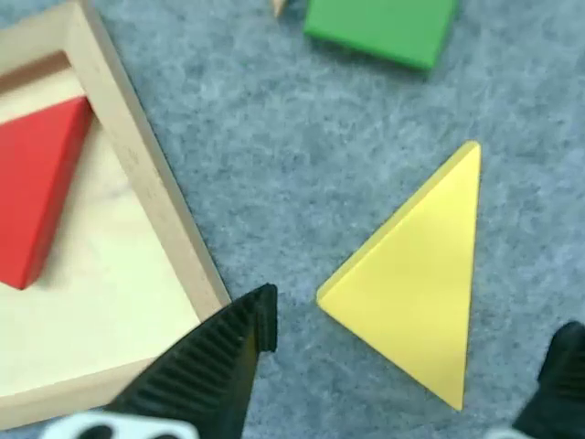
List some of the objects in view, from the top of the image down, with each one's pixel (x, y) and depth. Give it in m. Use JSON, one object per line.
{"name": "green block", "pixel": [412, 33], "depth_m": 0.102}
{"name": "red block", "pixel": [40, 151], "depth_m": 0.115}
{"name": "wooden tray", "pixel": [129, 271], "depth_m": 0.138}
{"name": "yellow triangle block", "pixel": [405, 292], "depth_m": 0.128}

